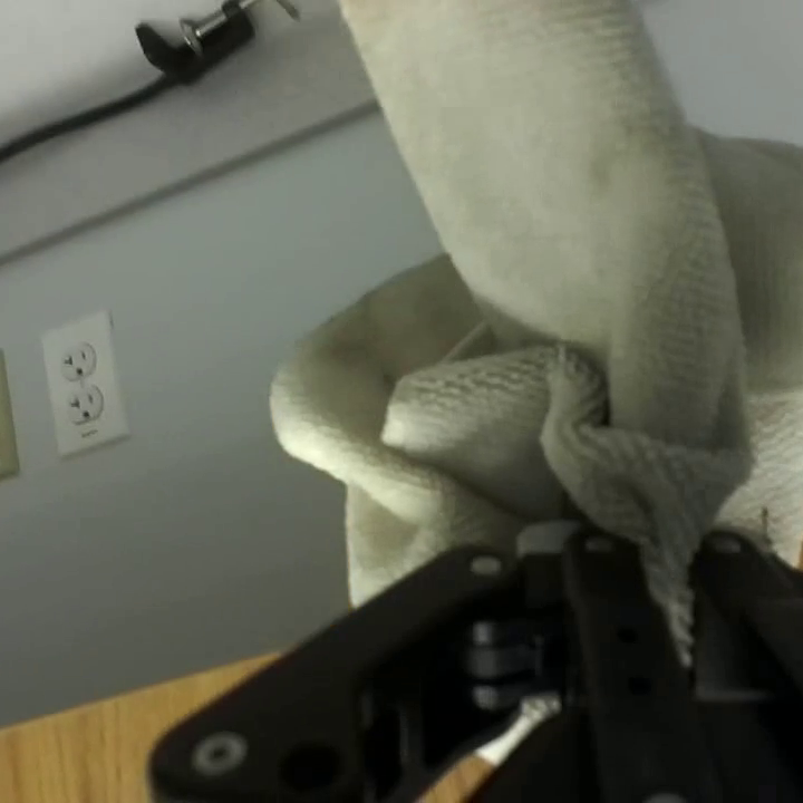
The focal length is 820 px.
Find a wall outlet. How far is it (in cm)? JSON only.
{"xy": [80, 366], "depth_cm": 72.5}
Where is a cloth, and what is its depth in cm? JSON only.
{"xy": [586, 371], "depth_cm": 14.8}
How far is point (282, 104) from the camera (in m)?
0.727
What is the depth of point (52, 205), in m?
0.768
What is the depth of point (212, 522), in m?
0.664
